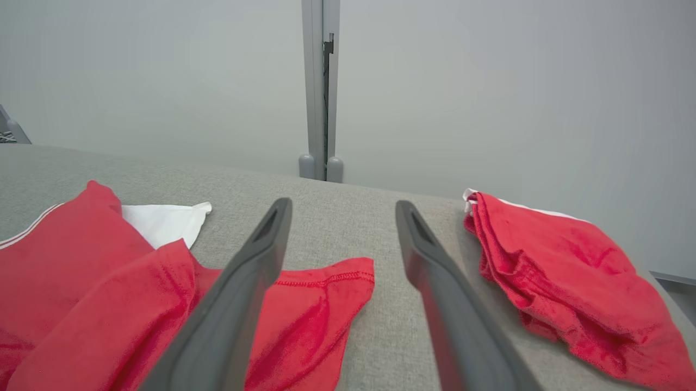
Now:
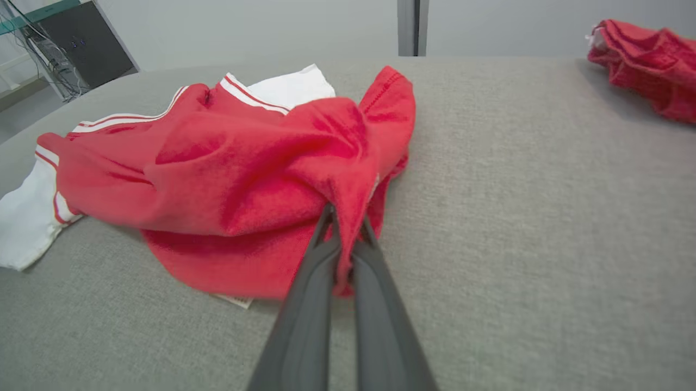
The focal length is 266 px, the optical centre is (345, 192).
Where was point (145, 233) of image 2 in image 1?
out of view
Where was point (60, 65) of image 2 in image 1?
out of view
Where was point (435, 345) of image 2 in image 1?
out of view
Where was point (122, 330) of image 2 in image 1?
out of view
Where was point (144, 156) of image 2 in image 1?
out of view
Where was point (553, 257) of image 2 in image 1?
out of view
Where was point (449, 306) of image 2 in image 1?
out of view
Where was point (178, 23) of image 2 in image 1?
[59, 77]
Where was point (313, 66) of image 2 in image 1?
[177, 204]
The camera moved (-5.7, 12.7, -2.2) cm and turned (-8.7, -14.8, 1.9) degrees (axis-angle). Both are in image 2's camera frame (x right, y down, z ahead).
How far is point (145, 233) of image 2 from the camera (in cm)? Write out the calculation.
Match in image 1: out of view, so can't triangulate
Estimated depth ≈ 18.5 cm
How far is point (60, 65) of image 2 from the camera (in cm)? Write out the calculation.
Match in image 1: out of view, so can't triangulate
Estimated depth ≈ 154.4 cm
